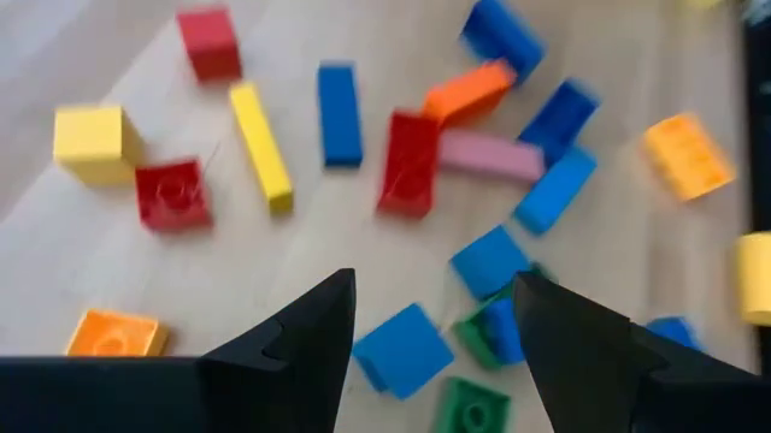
<question>What width must the gripper clear to close on the blue cube near (542, 206)? Give it in inches.</question>
<answer>1.0 in</answer>
<question>depth check: the blue block near (402, 354) vs the blue cube near (542, 206), which is farther</question>
<answer>The blue cube</answer>
